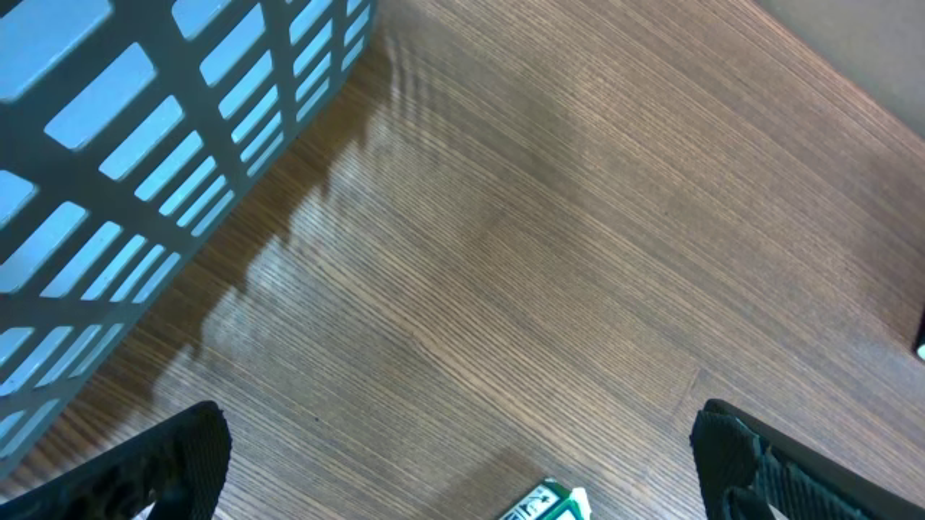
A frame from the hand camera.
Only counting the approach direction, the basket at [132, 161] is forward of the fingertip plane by 0.06 metres.
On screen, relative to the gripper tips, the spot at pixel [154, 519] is lower.
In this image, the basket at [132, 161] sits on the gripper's left.
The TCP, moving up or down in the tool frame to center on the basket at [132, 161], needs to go 0.04 metres up.
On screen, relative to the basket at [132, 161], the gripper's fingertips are lower.
